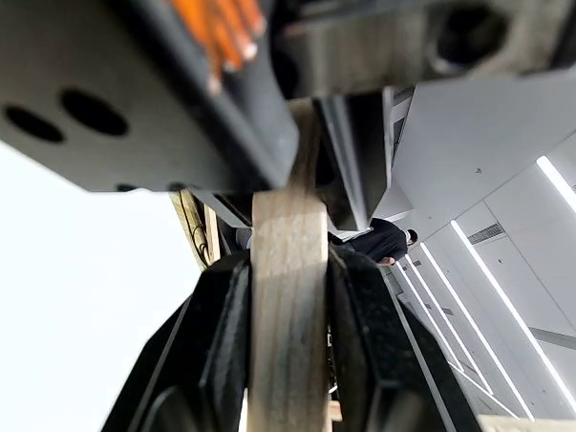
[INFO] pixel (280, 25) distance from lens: 0.05 meters
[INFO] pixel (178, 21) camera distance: 0.04 meters
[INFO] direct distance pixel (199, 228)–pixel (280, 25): 0.53 meters
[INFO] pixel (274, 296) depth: 0.08 meters
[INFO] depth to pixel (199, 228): 0.55 meters
